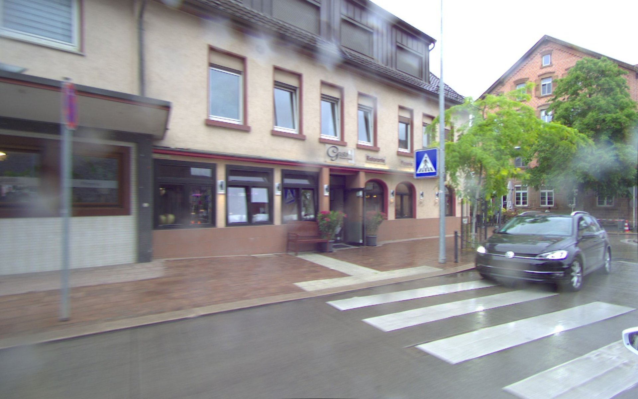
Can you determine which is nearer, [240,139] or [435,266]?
[435,266]

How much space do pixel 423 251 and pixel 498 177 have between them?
572cm

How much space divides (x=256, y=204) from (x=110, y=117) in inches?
329

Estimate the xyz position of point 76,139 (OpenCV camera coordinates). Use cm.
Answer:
(-491, -119, 657)

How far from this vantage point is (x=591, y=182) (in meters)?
24.8

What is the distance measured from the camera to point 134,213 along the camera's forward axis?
731 cm

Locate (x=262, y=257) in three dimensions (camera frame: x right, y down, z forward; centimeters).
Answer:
(-170, 154, 946)

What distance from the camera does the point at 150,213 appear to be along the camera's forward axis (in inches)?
307

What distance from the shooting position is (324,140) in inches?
449

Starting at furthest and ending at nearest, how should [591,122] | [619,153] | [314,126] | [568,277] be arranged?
[591,122] > [619,153] > [314,126] > [568,277]

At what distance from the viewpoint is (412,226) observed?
14.9 meters

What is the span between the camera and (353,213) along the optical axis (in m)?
12.3

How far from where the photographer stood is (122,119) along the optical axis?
6653 millimetres

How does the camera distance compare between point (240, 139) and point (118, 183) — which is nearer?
point (118, 183)

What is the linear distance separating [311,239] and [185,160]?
4.51 metres

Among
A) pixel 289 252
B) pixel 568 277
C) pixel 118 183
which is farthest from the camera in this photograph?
pixel 289 252

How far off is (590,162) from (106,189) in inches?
1132

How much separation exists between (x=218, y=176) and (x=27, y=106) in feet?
13.2

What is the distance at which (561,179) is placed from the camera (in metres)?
27.3

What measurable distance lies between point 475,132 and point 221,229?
27.6 ft

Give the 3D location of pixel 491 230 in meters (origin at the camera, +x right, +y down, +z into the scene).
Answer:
(3.40, 0.55, 6.53)

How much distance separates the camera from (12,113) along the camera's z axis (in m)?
5.91

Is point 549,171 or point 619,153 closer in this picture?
point 619,153
